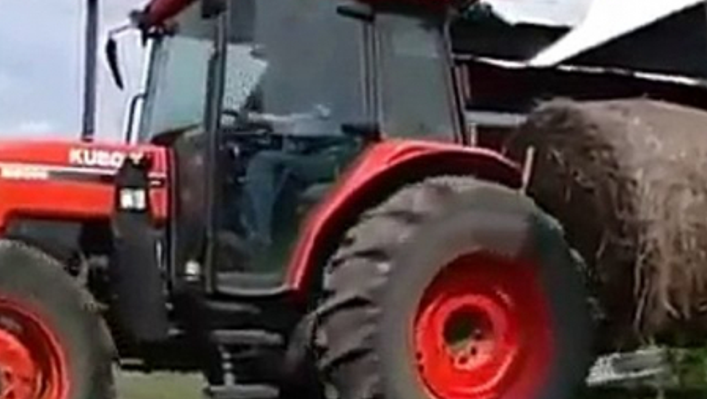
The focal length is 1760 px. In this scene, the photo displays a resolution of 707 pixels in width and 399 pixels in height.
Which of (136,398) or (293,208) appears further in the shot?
(136,398)

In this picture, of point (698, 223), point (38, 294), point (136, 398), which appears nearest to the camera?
point (38, 294)

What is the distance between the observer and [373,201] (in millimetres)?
7815

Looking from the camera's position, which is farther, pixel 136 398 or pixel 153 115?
pixel 136 398

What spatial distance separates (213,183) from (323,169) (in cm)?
51

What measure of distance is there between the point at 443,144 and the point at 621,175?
2.97 feet

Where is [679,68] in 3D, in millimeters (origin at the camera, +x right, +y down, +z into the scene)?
(2483, -996, 13518)

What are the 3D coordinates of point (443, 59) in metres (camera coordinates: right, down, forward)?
(0.42, -0.65, 8.17)

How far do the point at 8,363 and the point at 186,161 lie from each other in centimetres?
144

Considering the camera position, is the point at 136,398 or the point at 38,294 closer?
the point at 38,294

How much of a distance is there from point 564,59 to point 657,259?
21.4ft

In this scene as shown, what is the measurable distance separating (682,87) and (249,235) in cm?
417

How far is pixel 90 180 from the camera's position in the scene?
7.55m

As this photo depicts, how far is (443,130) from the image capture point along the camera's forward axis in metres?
8.10

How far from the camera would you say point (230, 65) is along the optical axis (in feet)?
25.2

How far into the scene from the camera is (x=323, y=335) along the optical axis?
24.4ft

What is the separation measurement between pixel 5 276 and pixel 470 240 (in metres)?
2.09

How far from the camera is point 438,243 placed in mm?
7649

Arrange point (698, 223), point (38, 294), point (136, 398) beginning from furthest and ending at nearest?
1. point (136, 398)
2. point (698, 223)
3. point (38, 294)

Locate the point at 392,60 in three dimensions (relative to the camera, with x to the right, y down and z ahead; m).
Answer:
(0.18, -0.63, 8.01)

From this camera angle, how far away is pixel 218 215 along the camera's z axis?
7.61 m

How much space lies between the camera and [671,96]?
1082 cm

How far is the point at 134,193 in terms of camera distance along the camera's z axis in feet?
24.9
